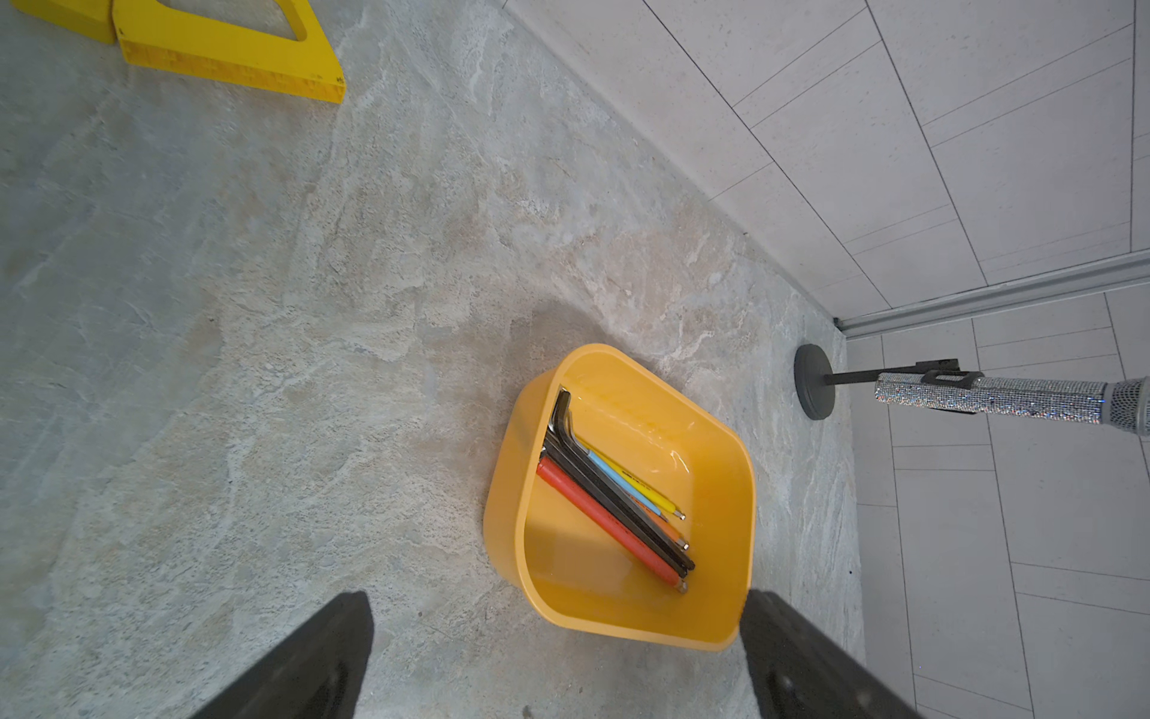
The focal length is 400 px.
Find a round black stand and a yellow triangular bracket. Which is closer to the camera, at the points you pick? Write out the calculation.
Round black stand: at (812, 365), depth ≈ 61.3 cm
Yellow triangular bracket: at (177, 41), depth ≈ 19.1 cm
Comparison: 19.1 < 61.3
Closer to the camera: yellow triangular bracket
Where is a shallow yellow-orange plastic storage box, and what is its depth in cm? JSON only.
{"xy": [593, 590], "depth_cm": 31.0}
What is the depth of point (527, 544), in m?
0.283
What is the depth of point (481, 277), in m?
0.290
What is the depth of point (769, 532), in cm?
49.4
